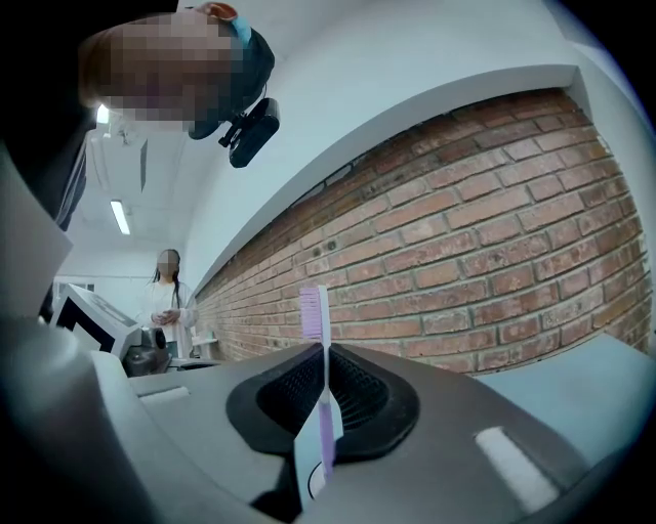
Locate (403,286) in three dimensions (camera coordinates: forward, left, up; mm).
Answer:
(371, -189, -57)

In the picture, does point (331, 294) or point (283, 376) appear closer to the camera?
point (283, 376)

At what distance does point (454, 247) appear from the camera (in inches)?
11.87

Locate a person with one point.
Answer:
[164, 299]

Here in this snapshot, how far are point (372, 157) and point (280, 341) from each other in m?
0.838

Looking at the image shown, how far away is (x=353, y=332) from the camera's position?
1.478 feet

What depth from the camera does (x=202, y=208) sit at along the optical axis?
5.226ft

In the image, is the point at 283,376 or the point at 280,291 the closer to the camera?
the point at 283,376

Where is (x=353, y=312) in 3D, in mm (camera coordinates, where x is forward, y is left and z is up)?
(455, -72, -149)

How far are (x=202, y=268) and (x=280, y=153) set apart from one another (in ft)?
4.768

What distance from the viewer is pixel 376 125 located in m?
0.309

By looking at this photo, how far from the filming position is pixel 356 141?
35.8cm

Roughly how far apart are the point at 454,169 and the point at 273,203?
23.39 inches

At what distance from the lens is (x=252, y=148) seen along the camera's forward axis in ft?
0.510

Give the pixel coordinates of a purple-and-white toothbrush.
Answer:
[324,409]

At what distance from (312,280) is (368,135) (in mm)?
495

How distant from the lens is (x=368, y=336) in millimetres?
420

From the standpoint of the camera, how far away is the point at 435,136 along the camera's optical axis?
312 millimetres

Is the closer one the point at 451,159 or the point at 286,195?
the point at 451,159
